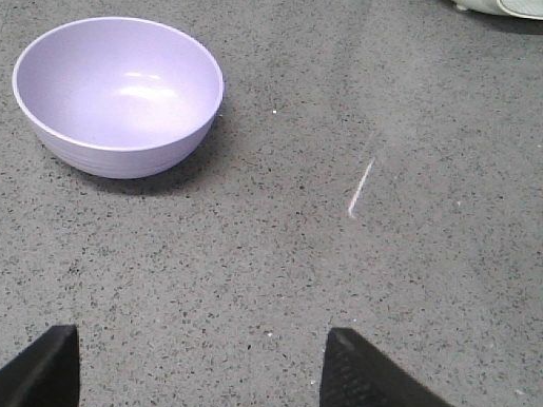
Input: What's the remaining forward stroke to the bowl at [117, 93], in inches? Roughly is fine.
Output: 12 inches
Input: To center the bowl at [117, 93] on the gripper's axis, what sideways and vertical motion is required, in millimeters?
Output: Left: 63 millimeters, then up: 28 millimeters
